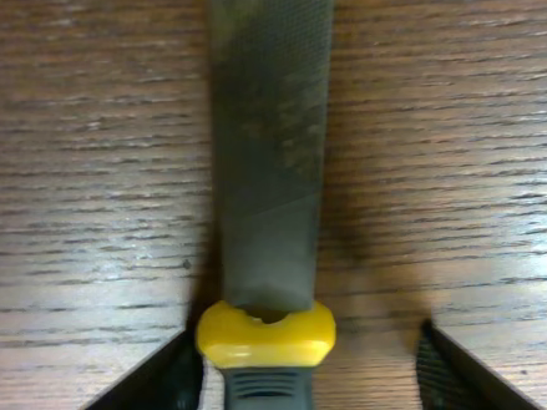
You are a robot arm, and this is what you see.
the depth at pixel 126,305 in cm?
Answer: 9.4 cm
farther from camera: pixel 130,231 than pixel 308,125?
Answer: Yes
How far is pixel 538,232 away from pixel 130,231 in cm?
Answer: 8.1 cm
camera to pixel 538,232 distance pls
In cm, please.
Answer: 7.4 cm
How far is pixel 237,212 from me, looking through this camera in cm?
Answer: 7.0 cm
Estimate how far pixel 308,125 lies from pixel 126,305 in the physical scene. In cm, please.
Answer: 6.1 cm
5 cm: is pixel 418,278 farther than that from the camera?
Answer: Yes
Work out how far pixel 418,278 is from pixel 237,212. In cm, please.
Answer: 4.1 cm
